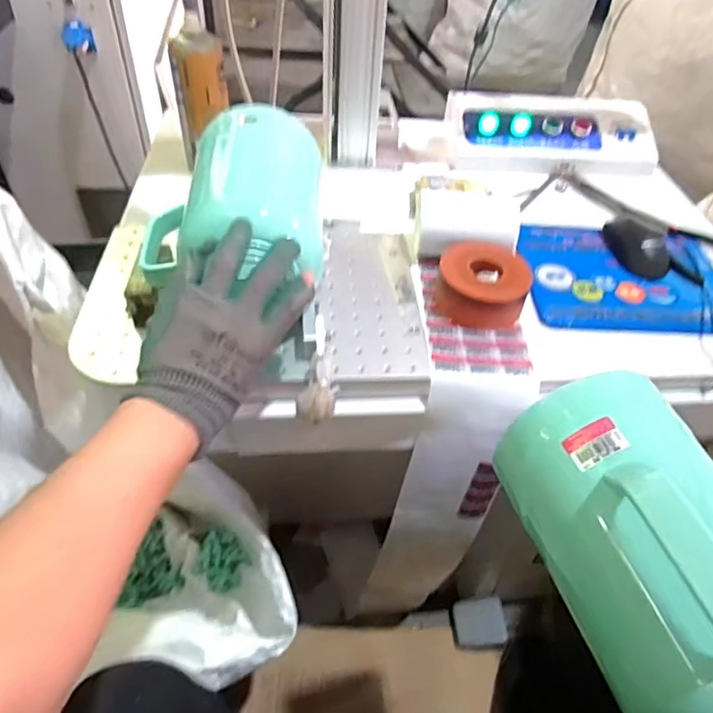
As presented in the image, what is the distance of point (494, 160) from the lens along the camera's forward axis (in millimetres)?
835

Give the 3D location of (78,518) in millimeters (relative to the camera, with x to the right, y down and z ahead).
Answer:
(-145, 85, 305)

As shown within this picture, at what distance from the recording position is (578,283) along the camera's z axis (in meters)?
0.66

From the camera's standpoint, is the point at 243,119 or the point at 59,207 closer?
the point at 243,119

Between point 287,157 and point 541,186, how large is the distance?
435 millimetres

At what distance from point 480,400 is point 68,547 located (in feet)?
1.23

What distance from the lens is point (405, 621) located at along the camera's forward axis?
93.4cm

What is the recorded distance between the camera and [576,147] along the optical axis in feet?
2.78

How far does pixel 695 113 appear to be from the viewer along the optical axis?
1.19 meters

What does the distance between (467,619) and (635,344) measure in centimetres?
56.7

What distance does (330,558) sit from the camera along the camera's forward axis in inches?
45.13

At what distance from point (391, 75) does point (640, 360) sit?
75.37 inches

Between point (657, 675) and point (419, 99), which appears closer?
point (657, 675)

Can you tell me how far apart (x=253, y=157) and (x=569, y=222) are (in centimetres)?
46.0

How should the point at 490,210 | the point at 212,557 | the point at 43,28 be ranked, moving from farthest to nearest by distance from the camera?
the point at 43,28, the point at 212,557, the point at 490,210

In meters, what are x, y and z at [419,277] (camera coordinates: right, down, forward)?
(0.073, -0.092, 0.648)

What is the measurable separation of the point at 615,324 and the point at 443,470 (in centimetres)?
25.2

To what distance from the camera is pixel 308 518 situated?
1.21 metres

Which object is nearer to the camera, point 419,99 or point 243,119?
point 243,119

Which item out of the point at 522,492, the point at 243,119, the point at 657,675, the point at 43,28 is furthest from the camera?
the point at 43,28

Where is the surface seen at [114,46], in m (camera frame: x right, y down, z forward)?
(-0.503, -0.649, 1.211)

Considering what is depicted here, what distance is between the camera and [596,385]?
387 millimetres

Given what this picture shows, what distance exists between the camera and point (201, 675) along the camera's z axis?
25.43 inches
